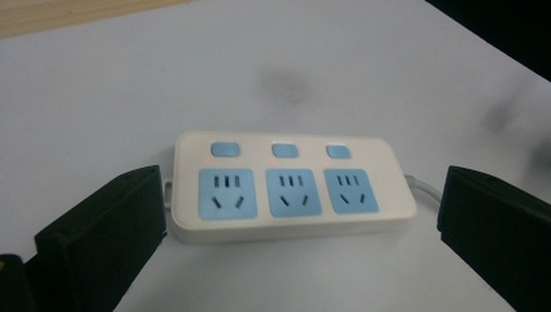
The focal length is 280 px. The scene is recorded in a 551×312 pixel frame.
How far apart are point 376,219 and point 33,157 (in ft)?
0.769

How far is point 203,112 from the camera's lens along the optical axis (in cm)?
24.2

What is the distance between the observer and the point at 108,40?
0.851 feet

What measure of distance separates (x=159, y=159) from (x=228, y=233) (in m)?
0.084

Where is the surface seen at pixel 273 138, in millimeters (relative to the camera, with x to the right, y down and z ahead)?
(-2, -13, 205)

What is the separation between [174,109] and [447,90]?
324 mm

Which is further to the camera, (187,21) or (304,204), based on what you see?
(187,21)

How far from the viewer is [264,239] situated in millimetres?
196

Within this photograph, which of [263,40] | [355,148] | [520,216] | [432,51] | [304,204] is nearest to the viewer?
[520,216]

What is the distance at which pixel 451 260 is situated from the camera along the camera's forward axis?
221mm

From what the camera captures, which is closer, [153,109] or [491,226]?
[491,226]

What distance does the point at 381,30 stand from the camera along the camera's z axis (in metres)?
0.388

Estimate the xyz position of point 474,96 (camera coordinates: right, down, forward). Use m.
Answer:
(0.254, -0.076, 0.357)

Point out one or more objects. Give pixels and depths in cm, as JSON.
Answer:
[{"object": "strip", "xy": [286, 225], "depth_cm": 17.2}]

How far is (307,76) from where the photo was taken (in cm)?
30.0

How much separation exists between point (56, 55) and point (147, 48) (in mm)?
72

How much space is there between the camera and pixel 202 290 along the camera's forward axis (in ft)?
0.558

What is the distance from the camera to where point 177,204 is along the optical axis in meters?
0.163
